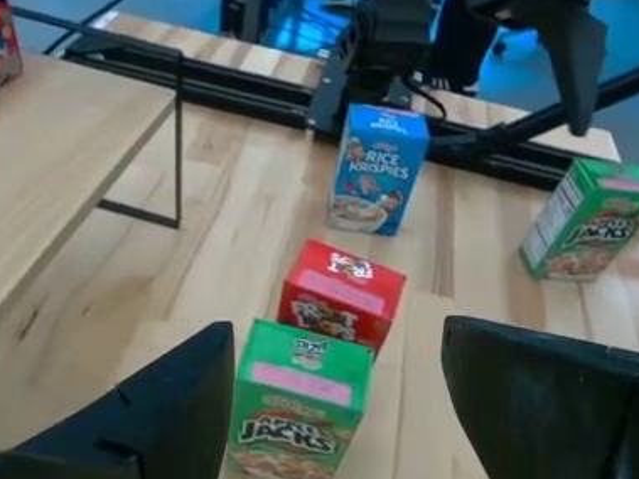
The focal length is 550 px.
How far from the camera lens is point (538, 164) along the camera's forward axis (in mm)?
706

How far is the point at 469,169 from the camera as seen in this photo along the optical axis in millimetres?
694

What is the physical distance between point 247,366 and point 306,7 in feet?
8.738

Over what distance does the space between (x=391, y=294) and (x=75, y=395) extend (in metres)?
0.242

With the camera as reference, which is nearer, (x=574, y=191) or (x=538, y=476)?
(x=538, y=476)

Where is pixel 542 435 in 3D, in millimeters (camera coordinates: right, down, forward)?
(29, 26, 73)

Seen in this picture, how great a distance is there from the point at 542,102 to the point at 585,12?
2.664m

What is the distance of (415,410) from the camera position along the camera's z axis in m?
0.435

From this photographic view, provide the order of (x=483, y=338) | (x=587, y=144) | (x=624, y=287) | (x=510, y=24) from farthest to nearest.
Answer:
1. (x=587, y=144)
2. (x=624, y=287)
3. (x=510, y=24)
4. (x=483, y=338)

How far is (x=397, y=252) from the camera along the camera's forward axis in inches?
22.21

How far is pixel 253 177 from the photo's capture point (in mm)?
607

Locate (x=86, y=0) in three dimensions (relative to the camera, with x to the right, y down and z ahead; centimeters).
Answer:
(-111.8, -114.3, 255.6)

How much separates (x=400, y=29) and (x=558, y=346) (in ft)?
1.839

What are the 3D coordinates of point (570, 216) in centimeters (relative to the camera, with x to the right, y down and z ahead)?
(23.3, -2.1, 52.3)

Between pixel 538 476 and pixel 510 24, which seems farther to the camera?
pixel 510 24

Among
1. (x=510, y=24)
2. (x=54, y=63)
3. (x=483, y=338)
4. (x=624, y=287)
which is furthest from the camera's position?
(x=624, y=287)

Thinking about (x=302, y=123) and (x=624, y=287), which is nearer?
(x=624, y=287)

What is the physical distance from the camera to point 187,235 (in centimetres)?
52.6

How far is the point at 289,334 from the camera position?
1.027 ft

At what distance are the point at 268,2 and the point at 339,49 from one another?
5.840 feet

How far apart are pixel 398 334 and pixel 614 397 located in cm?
43.2

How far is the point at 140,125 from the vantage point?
0.387 metres

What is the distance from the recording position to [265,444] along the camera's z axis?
337 millimetres
